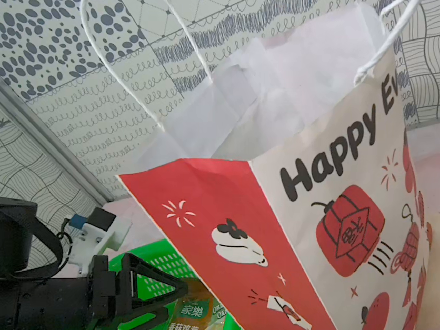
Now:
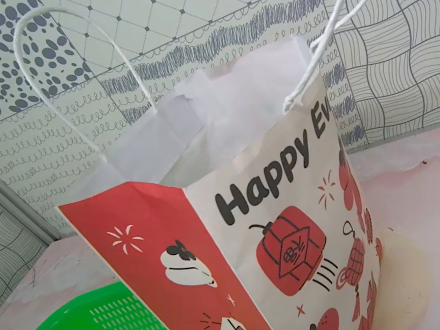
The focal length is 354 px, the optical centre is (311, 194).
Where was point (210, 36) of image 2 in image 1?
[262, 4]
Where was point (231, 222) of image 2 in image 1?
[294, 198]
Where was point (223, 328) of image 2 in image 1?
[270, 305]
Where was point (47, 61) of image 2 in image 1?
[104, 28]
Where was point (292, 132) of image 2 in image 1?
[361, 106]
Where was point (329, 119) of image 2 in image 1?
[397, 93]
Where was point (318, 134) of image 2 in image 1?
[386, 109]
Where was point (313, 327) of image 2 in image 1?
[365, 309]
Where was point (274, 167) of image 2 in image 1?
[340, 143]
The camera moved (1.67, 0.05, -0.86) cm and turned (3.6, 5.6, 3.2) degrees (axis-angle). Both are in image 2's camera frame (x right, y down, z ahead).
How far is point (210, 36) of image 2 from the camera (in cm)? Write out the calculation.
In image 1: (262, 4)
Lens distortion: small, but non-square pixels can throw off triangulation
Depth ≈ 55.8 cm
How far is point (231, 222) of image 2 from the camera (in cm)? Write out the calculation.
In image 1: (294, 198)
Lens distortion: small
With the camera's turn undone = (294, 198) rotated by (-3.6, -5.6, -3.2) degrees = (260, 222)
Shift in x = 260 − 231 = 29 px
Pixels from centre = 260 − 311 = -51 px
Depth = (focal length × move right − pixels from centre × move ahead) ÷ shift = (354 × 1.67 − (-51) × (-0.86)) ÷ 29 = (591.18 − 43.86) ÷ 29 = 547.32 ÷ 29 = 18.9 cm
